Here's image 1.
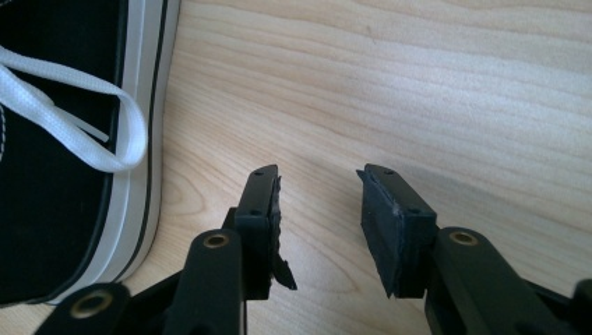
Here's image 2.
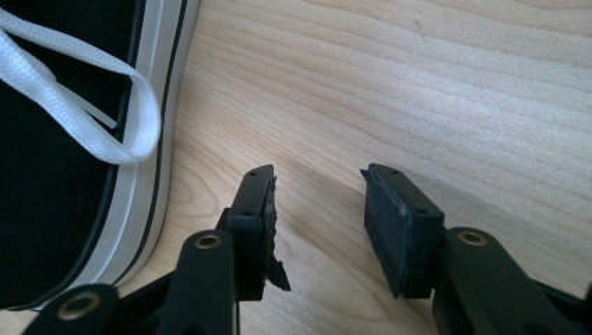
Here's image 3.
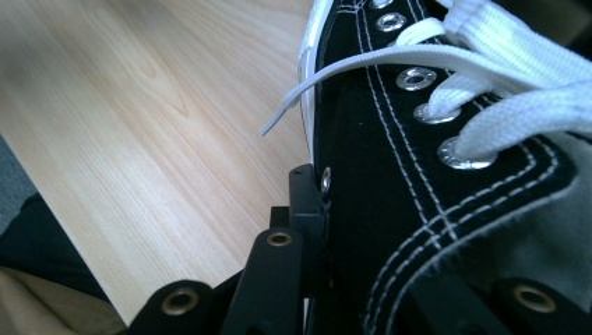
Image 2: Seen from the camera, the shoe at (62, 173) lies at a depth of 9.3 centimeters.
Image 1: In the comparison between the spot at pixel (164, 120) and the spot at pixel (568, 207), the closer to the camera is the spot at pixel (568, 207).
